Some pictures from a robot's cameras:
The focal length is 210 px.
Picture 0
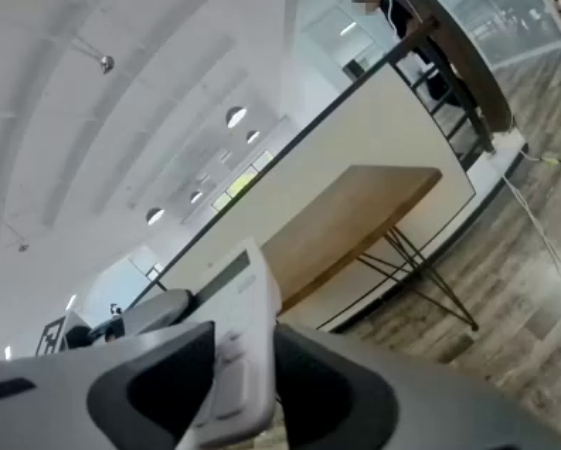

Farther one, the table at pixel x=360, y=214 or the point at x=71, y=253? The point at x=71, y=253
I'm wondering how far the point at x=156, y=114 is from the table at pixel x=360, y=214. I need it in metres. Approx. 4.52 m
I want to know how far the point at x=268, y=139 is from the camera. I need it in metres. Approx. 5.97 m
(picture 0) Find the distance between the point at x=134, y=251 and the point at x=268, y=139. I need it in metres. Approx. 5.59 m
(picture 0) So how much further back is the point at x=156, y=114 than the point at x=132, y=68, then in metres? Approx. 1.15 m
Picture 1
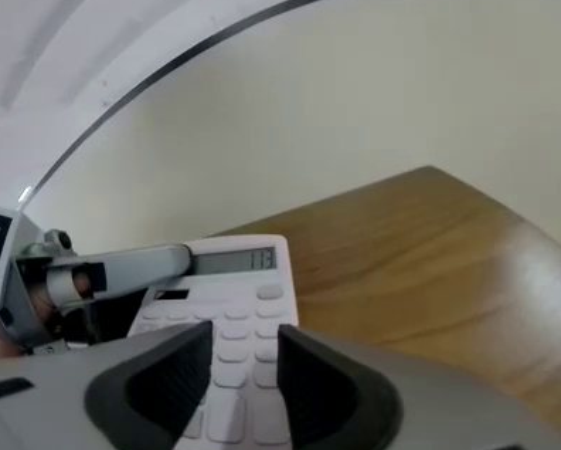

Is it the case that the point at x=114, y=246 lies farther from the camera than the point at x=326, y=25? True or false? True
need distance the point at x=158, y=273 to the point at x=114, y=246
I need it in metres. Approx. 0.35 m
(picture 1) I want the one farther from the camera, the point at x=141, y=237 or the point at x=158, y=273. The point at x=141, y=237
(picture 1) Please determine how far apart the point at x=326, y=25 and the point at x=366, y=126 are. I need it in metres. Approx. 0.14 m
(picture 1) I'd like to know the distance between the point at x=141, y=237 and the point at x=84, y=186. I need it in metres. Approx. 0.16 m
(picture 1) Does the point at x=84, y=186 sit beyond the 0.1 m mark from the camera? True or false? True
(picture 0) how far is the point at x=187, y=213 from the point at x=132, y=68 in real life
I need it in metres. Approx. 4.42 m
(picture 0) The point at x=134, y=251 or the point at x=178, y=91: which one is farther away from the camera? The point at x=134, y=251
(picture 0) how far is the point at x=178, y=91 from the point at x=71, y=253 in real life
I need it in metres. Approx. 4.80 m
